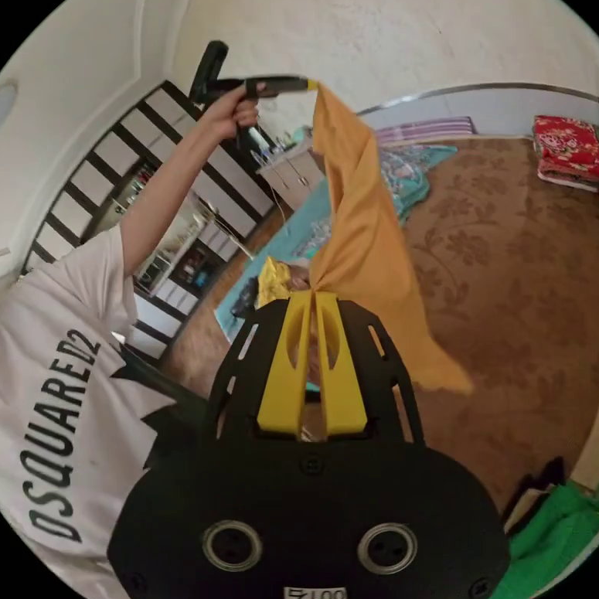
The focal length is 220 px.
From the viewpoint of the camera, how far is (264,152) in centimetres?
258.7

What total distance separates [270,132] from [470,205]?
2795 mm

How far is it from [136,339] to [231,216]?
9.299ft

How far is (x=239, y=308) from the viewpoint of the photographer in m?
1.38

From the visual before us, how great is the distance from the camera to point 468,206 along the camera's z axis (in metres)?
0.80

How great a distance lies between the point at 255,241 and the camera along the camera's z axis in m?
3.73

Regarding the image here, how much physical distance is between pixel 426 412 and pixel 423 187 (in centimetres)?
115.0

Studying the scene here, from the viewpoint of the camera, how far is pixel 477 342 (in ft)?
1.80

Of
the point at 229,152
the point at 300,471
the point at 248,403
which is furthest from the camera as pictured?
the point at 229,152

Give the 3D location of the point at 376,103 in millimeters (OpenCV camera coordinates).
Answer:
(628, -1631, 1300)

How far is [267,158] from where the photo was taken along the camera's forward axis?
2599mm

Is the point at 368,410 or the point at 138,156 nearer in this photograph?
the point at 368,410

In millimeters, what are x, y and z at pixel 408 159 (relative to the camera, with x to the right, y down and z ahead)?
(788, -1017, 1275)

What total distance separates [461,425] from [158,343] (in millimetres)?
4344

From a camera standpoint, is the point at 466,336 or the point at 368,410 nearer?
the point at 368,410

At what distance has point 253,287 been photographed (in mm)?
1376

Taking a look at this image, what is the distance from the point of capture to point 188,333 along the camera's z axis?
11.335 ft

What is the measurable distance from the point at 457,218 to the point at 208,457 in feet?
3.81

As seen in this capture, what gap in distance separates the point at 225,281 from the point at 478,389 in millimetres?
3571

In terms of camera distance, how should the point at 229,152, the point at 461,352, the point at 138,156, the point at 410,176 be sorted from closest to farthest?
1. the point at 461,352
2. the point at 410,176
3. the point at 138,156
4. the point at 229,152

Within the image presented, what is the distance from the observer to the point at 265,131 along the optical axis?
253.3 centimetres

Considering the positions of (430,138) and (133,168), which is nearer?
(430,138)

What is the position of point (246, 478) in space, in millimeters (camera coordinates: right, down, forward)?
(-13, 44, 42)
